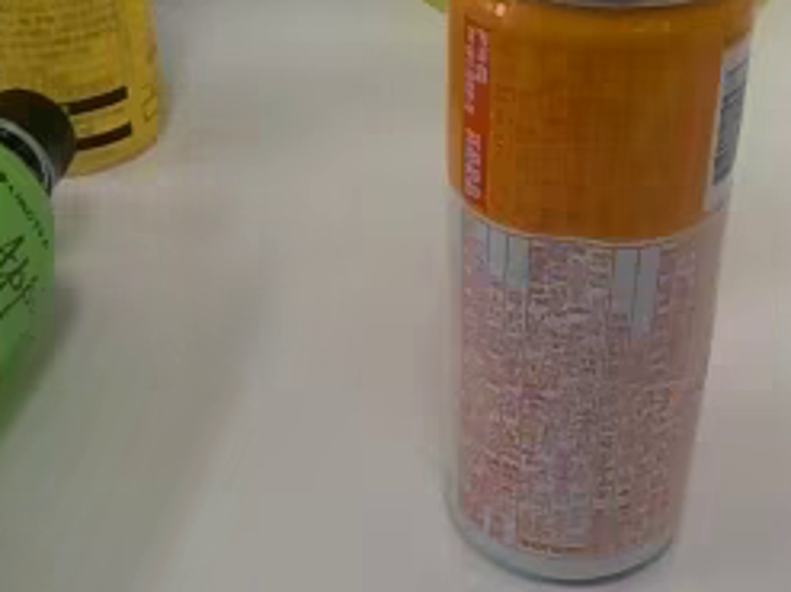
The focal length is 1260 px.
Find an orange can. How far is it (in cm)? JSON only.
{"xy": [597, 68], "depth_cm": 19.5}
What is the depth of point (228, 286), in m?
0.355
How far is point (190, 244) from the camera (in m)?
0.372
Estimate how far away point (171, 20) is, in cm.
51.0
